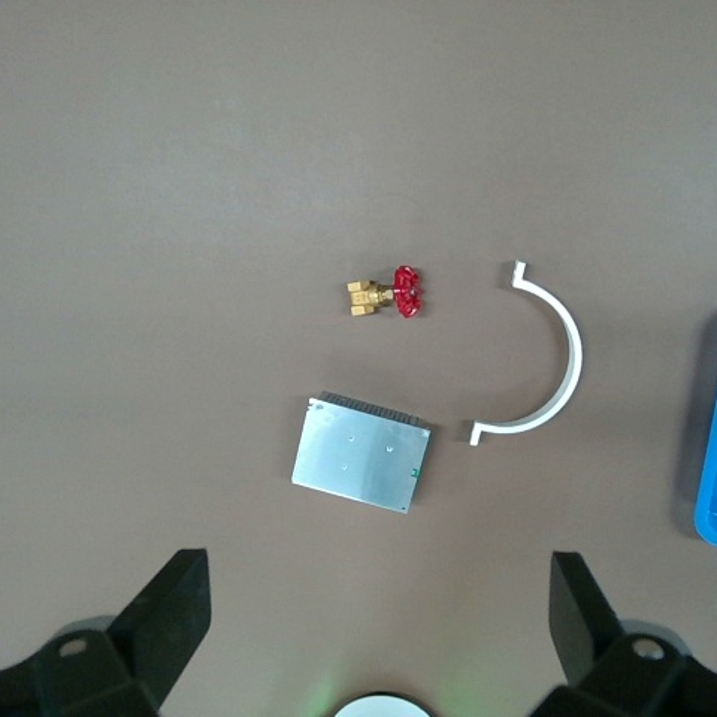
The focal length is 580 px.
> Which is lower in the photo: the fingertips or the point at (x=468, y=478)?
the fingertips
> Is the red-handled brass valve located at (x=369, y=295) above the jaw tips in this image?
yes
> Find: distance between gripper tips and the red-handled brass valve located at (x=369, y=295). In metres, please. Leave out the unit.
0.448
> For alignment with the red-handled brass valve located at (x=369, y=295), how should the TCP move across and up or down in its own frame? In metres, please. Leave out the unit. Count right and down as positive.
[-0.037, -0.095]
